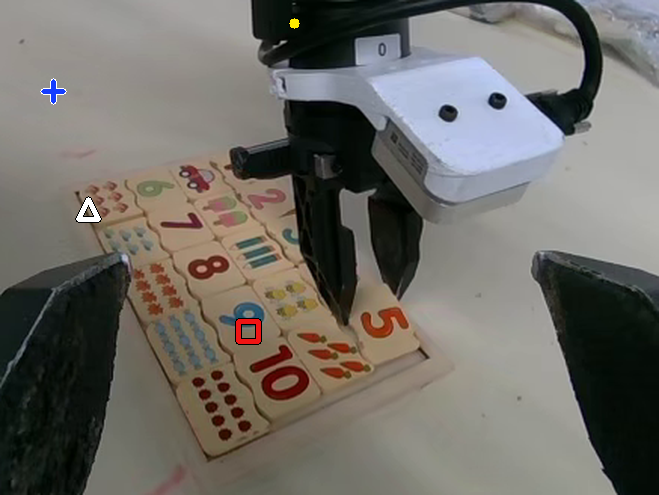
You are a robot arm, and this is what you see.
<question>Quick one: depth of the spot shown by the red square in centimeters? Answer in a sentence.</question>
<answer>The spot shown by the red square appears at a camera distance of 27.2 cm.</answer>
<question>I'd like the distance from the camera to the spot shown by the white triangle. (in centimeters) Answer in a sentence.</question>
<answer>The depth of the spot shown by the white triangle is 31.9 cm.</answer>
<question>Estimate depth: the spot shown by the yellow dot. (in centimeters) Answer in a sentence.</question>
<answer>From the look of it, the spot shown by the yellow dot is 21.3 cm from the camera.</answer>
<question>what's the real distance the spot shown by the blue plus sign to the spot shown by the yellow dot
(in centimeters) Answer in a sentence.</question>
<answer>The real-world distance between the spot shown by the blue plus sign and the spot shown by the yellow dot is approximately 27.6 cm.</answer>
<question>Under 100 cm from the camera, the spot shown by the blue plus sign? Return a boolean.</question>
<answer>True</answer>
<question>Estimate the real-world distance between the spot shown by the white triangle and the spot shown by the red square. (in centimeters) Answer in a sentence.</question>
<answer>Between the spot shown by the white triangle and the spot shown by the red square, the distance is 12.4 cm.</answer>
